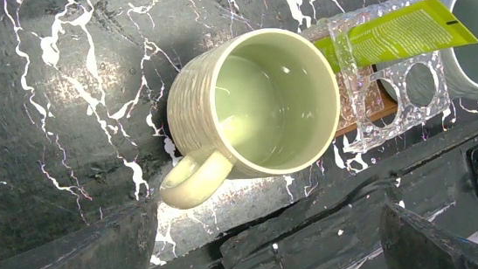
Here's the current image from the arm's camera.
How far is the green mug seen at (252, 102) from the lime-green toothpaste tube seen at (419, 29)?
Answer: Close to 13.5cm.
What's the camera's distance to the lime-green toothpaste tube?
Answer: 22.8cm, roughly.
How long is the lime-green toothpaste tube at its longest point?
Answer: I make the lime-green toothpaste tube about 7.0cm.
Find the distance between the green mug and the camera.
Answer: 30.6cm or so.
